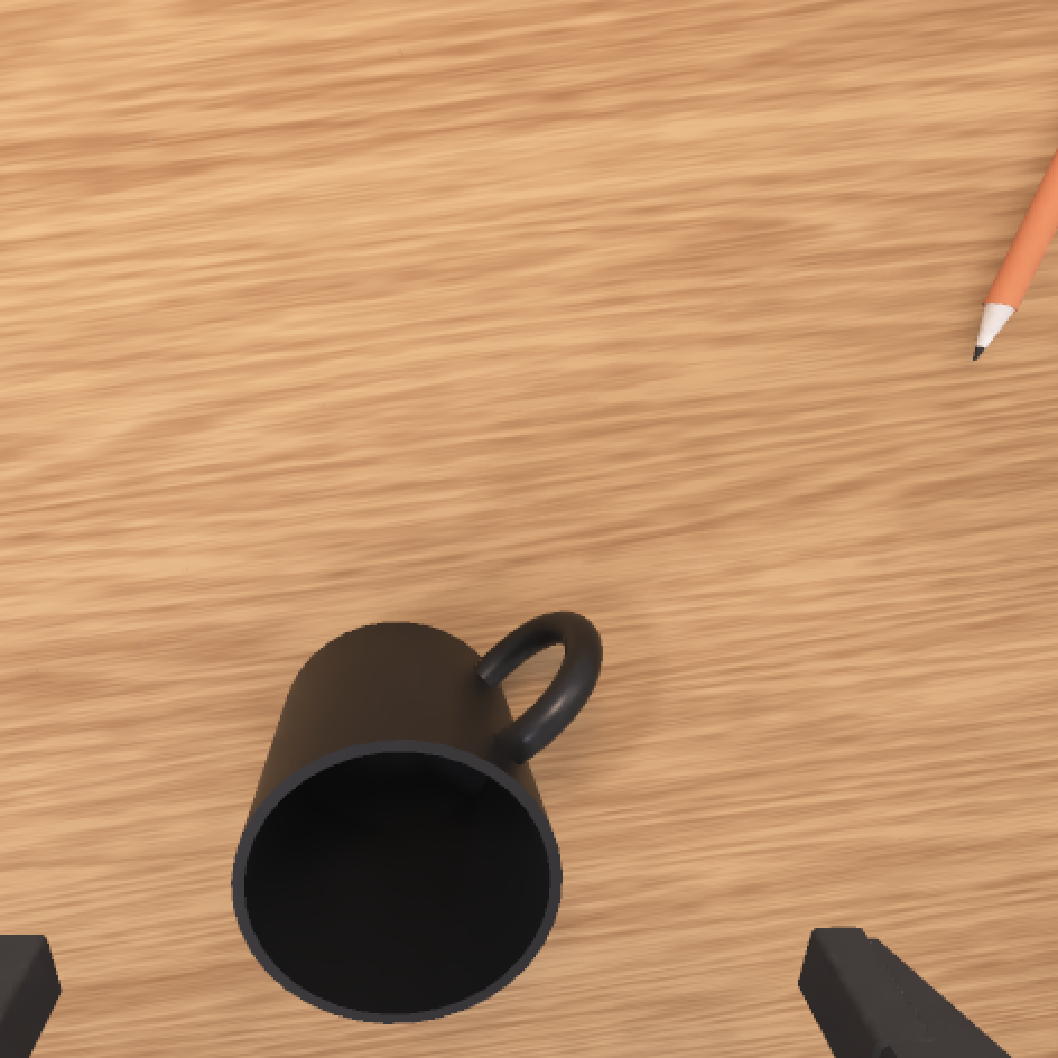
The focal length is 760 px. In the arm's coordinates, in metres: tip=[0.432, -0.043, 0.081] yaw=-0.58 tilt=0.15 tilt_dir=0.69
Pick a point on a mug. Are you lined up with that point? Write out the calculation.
Mug: at (409, 834)
Going straight down, the gripper lands at: (407, 613)
Gap right in the picture ≈ -0.001 m
Gap up in the picture ≈ -0.079 m
Picture right, in the arm's axes = (cos(yaw), sin(yaw)) = (cos(-0.58), sin(-0.58)) = (0.836, -0.548)
Picture up, in the arm's axes = (-sin(yaw), cos(yaw)) = (0.548, 0.836)
Move = gap right × picture right + gap up × picture up = -0.001 × (0.836, -0.548) + (-0.079) × (0.548, 0.836) = (-0.044, -0.065) m
New position = tip + move = (0.432, -0.043) + (-0.044, -0.065) = (0.388, -0.108) m
Length of the move = √((-0.044)² + (-0.065)²) = 0.078 m
Lined up (within 0.02 m)? 0.078 ≥ 0.02, so no
